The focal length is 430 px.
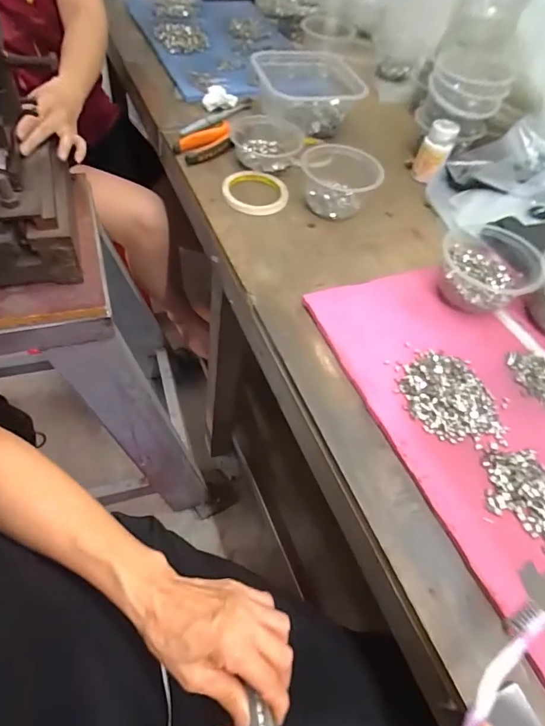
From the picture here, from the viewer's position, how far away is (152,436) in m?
0.797

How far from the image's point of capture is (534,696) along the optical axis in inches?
12.90

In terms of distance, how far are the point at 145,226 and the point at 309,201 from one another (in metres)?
0.324

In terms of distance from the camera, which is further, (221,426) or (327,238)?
(221,426)

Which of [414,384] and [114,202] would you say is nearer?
[414,384]

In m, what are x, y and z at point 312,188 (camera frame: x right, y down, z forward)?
(0.057, -0.255, 0.633)

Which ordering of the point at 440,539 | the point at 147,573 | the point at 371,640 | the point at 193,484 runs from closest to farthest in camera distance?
the point at 147,573
the point at 440,539
the point at 371,640
the point at 193,484

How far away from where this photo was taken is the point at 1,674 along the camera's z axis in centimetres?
20.3

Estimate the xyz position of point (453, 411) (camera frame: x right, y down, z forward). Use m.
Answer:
(0.183, 0.050, 0.447)

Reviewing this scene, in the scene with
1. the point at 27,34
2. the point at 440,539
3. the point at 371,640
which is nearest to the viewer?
the point at 440,539

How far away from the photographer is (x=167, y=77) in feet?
2.634

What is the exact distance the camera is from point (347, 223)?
628 mm

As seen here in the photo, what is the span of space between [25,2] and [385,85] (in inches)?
27.41

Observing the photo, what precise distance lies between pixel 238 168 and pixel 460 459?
520 millimetres

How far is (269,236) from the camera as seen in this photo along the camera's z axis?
587mm

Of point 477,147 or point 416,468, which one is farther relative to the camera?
point 477,147

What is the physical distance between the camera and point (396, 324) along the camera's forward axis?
516 millimetres

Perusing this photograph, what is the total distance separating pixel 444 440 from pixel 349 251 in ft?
0.962

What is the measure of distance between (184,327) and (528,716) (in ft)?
3.251

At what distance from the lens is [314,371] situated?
1.543 ft

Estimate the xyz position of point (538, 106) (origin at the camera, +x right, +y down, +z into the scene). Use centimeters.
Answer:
(44.3, -43.0, 75.6)

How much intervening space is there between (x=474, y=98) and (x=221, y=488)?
923 mm

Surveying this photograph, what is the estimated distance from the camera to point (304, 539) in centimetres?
113.0
